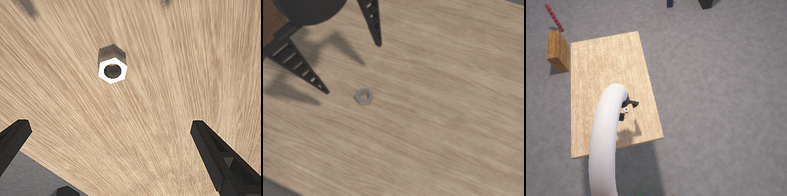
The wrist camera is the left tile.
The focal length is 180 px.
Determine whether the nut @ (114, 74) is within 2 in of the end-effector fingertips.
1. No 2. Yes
1

